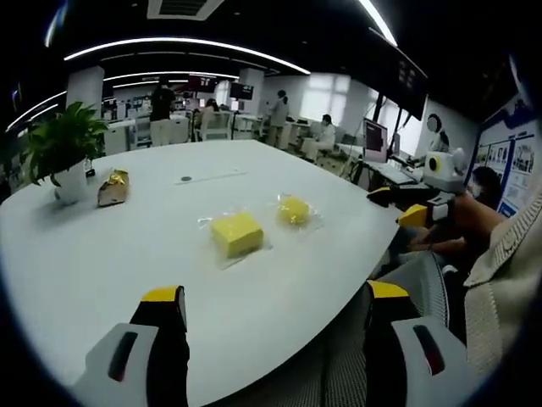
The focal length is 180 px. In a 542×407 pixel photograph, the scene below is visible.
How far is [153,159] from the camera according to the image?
2.356 ft

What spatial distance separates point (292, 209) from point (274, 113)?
361.0cm

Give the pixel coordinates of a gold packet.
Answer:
[113, 187]

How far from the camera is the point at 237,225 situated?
1.167 ft

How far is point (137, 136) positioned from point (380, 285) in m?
3.382

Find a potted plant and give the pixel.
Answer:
[63, 148]

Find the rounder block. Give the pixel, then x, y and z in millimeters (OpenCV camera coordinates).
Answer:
[293,210], at (47, 16, 452)

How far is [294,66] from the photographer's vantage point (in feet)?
14.108

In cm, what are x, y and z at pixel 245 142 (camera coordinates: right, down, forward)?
(-21.4, -44.4, 123.9)

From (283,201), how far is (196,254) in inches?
10.20

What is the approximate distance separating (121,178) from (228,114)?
2.748 meters

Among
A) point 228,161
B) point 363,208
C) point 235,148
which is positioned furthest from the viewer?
point 235,148

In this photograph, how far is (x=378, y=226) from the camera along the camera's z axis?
52.2 centimetres

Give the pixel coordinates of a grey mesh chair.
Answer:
(420, 285)

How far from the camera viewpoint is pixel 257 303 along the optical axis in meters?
0.254

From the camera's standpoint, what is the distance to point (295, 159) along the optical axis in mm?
1027

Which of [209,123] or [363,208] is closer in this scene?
[363,208]

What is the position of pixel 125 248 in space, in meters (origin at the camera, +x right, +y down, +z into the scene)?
(-0.312, 0.093, 0.272)

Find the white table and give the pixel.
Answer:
(101,255)

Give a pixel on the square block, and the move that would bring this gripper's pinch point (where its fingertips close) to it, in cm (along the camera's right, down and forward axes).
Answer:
(235, 233), offset (-7.1, 0.5, 20.9)

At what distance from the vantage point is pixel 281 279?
0.307 m

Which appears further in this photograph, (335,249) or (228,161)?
(228,161)

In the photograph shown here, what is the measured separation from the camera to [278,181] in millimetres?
693
